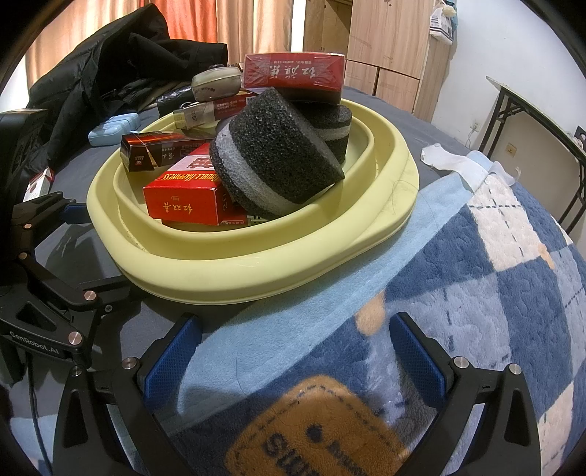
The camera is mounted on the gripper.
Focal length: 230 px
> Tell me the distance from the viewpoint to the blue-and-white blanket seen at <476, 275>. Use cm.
10.6cm
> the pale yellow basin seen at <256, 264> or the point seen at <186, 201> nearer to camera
the pale yellow basin
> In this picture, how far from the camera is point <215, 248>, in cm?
10.0cm
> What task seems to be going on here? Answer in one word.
Tidying
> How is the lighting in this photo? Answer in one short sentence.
The scene is brightly and fairly evenly lit.
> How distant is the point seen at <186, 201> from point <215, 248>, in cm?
3.9cm
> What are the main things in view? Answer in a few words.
Yellow basin, red boxes, black sponge-like objects, patterned blanket, black grippers
